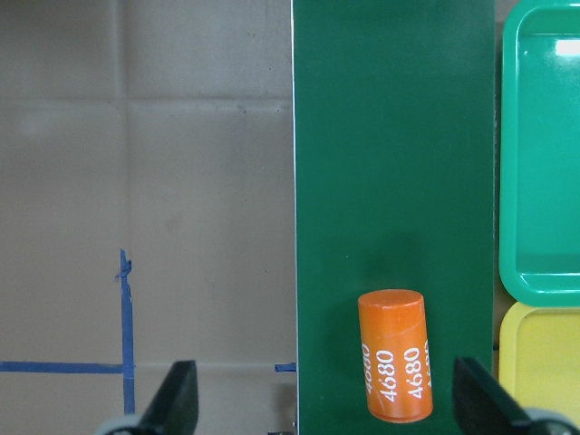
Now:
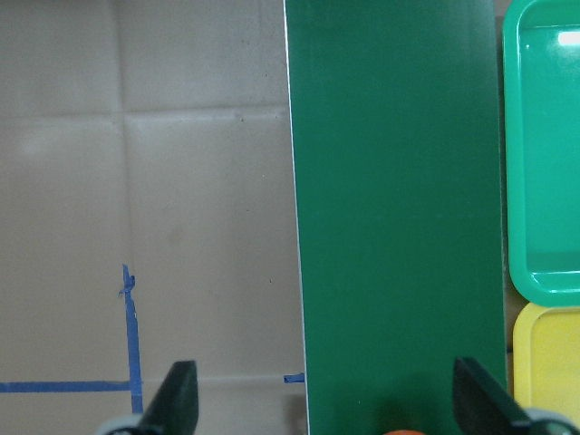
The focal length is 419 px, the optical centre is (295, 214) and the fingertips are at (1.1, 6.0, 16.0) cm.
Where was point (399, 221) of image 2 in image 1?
[395, 220]
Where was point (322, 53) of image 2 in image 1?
[327, 50]
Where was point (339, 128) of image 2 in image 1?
[340, 124]
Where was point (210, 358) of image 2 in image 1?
[204, 345]
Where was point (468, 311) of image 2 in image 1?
[458, 308]
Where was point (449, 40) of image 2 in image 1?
[450, 42]
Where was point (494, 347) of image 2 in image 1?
[482, 346]
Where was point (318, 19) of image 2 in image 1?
[325, 16]
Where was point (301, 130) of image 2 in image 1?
[303, 125]
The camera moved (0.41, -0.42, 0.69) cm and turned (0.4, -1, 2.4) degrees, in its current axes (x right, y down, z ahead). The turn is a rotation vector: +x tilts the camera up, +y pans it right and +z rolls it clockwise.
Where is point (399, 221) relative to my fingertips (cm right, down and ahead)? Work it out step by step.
Match in image 1: (395, 220)
Lens distortion: small
With the camera's turn undone = (395, 220) rotated by (-0.4, 1, -2.4) degrees = (403, 219)
Shift in x = 403 - 399 = 4 px, too small to triangulate
Estimated depth ≈ 30.6 cm
Right of the camera = (x - centre x) · depth / focal length = (399 - 295) · 30.6 / 419 = 7.6 cm
Down from the camera = (y - centre y) · depth / focal length = (221 - 214) · 30.6 / 419 = 0.5 cm
Offset = (right, down, depth) - fingertips = (7.6, 0.5, 30.6) - (1.1, 6.0, 16.0) = (6.5, -5.5, 14.6) cm
Between the fingers? no
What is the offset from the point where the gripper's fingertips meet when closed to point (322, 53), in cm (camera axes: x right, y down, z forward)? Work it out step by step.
Match in image 1: (327, 50)
Lens distortion: small
With the camera's turn undone = (327, 50) rotated by (-0.4, 1, -2.4) degrees = (327, 52)
Shift in x = 327 - 322 = 5 px, too small to triangulate
Estimated depth ≈ 29.9 cm
Right of the camera = (x - centre x) · depth / focal length = (322 - 295) · 29.9 / 419 = 1.9 cm
Down from the camera = (y - centre y) · depth / focal length = (53 - 214) · 29.9 / 419 = -11.5 cm
Offset = (right, down, depth) - fingertips = (1.9, -11.5, 29.9) - (1.1, 6.0, 16.0) = (0.8, -17.5, 13.9) cm
Between the fingers? no
